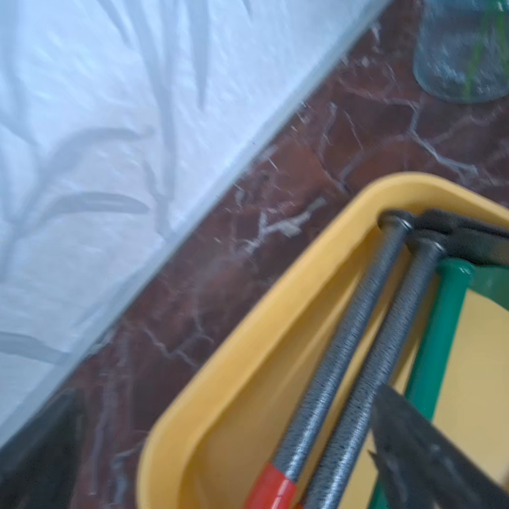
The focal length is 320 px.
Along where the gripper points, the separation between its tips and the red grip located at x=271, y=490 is 0.051m.
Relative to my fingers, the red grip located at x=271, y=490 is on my right.
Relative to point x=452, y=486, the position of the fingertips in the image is higher.
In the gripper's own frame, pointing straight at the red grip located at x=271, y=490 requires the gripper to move down.
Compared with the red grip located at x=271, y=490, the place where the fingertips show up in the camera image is higher.
